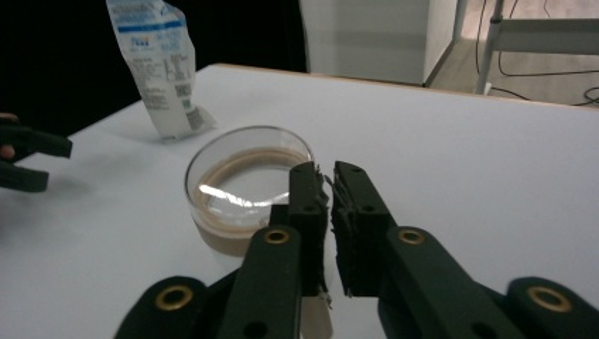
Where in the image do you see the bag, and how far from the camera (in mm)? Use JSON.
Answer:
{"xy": [160, 72], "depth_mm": 376}

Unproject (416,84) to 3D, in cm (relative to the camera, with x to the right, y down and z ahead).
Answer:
(67.1, -49.2, 173.9)

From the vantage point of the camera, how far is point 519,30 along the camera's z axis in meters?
1.372

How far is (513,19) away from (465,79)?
481mm

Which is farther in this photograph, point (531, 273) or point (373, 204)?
point (531, 273)

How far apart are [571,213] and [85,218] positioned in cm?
46.0

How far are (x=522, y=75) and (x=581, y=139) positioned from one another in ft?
6.097

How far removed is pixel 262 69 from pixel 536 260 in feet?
1.735

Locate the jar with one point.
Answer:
[243, 188]

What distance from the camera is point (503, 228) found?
0.245 m

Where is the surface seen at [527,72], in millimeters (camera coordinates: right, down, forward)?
(1358, -578, 1798)

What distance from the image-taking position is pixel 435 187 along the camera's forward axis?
0.291m

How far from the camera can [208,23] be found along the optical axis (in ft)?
4.318

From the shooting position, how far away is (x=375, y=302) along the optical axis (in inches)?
8.41

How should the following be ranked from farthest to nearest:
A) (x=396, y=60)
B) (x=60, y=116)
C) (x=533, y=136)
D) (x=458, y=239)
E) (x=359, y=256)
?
(x=396, y=60), (x=60, y=116), (x=533, y=136), (x=458, y=239), (x=359, y=256)

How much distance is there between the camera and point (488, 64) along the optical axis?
1.509 meters

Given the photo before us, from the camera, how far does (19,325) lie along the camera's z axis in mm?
243

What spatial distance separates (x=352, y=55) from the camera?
1805mm

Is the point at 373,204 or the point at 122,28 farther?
the point at 122,28
